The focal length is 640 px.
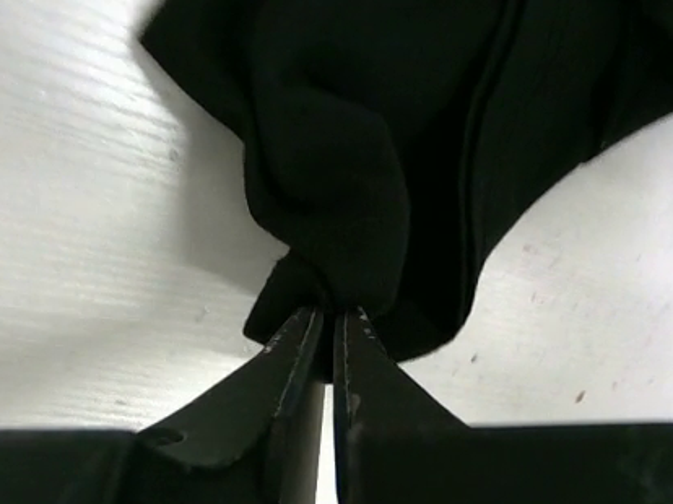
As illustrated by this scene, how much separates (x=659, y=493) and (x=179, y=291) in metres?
0.160

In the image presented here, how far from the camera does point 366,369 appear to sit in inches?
3.93

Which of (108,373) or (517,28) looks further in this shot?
(517,28)

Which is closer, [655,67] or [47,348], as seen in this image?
[47,348]

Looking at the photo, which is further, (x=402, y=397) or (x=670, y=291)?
(x=670, y=291)

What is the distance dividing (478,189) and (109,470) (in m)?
0.203

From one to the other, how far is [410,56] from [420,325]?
0.091 meters

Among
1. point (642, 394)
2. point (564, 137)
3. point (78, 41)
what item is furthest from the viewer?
point (642, 394)

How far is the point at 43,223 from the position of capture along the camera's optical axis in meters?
0.159

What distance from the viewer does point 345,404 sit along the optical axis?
0.087 meters

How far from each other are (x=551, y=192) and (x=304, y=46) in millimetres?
127

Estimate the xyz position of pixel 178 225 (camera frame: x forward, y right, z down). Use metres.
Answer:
(0.177, -0.044, -0.007)

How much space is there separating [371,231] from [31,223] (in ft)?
0.286

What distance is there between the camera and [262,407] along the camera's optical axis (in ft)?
0.280

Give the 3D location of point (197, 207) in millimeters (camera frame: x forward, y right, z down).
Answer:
(180, -39, -13)

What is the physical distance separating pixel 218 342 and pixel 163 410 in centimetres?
2.4

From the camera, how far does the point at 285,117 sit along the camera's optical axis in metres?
0.173

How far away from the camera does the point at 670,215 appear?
302 mm

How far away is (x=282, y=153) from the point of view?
0.173 metres

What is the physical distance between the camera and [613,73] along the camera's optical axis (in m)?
0.253

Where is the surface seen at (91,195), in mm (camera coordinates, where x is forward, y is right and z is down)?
(165, -63, -14)

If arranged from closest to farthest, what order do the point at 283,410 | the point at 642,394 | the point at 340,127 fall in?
the point at 283,410, the point at 340,127, the point at 642,394

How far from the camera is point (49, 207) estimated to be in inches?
6.29
